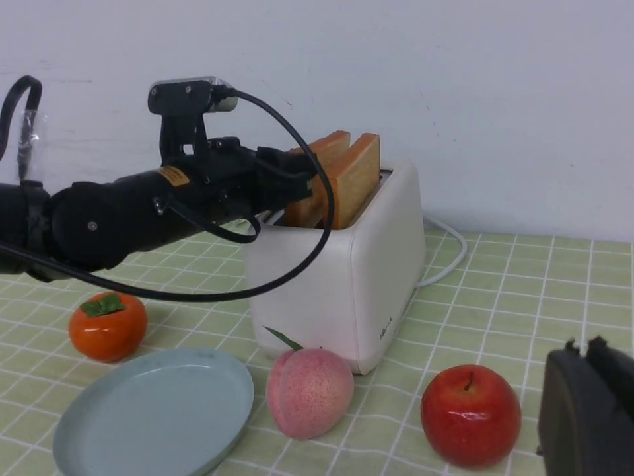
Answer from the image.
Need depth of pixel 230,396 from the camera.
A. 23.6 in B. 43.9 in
A
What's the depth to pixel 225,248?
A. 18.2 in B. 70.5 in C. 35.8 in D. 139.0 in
C
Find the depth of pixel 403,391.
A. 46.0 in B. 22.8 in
B
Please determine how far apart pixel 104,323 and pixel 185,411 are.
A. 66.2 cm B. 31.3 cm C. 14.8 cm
C
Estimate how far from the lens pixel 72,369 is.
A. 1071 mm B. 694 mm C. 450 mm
B
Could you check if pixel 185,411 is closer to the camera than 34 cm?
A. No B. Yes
A
